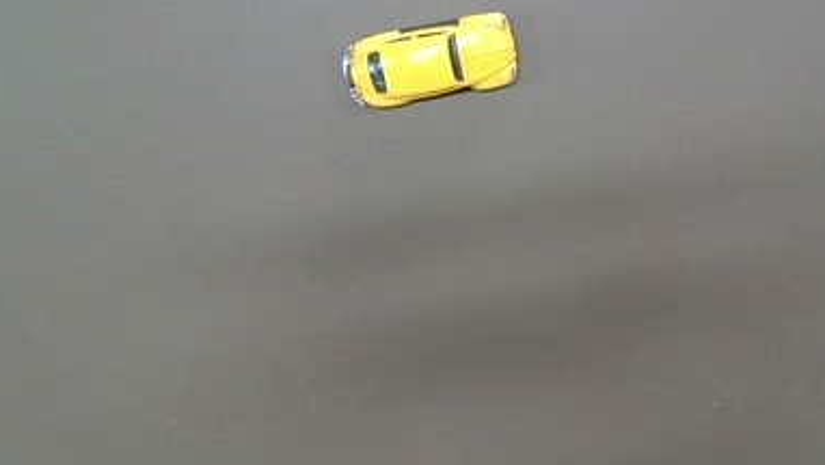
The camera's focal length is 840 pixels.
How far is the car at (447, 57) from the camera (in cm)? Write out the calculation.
Real span: about 11.1 cm
Endpoints: (344, 76), (514, 46)
Span in pixels = sqrt((514 - 344)^2 + (76 - 46)^2) = 173 px
Depth = focal length * real span / span in pixels = 840 * 11.1 / 173 = 53.9 cm
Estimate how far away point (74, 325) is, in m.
0.583
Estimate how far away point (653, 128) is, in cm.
56.2
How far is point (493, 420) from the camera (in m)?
0.604
